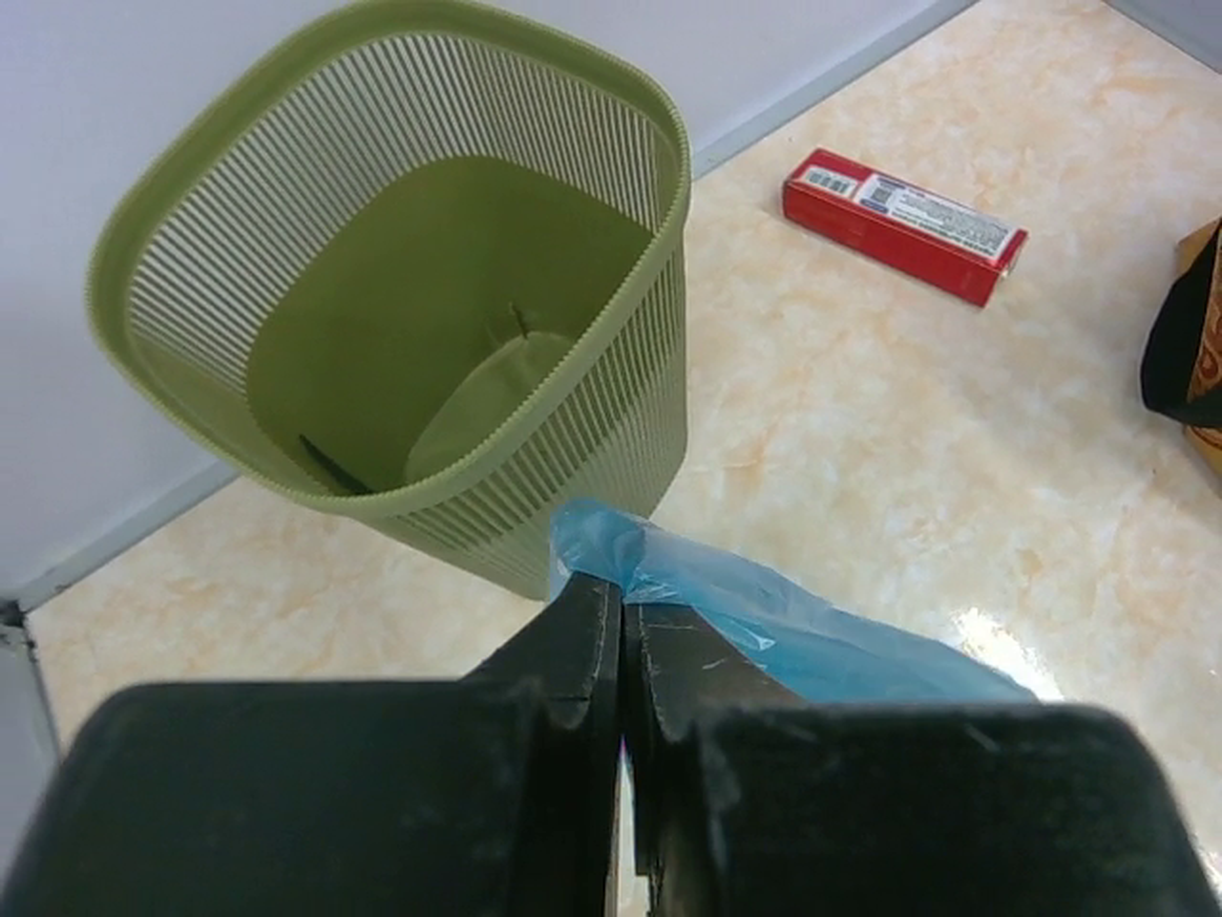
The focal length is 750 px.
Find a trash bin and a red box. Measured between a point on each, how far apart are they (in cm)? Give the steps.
Trash bin: at (392, 277), depth ≈ 50.8 cm
Red box: at (913, 230), depth ≈ 57.4 cm
Difference in the image plane ≈ 38.6 cm
Depth difference = 57.4 − 50.8 = 6.6 cm
Straight-line distance = √(difference in the image plane² + depth difference²) = √(38.6² + 6.6²) = 39.2 cm
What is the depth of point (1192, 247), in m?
0.569
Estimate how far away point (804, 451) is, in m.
0.571
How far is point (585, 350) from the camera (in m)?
0.290
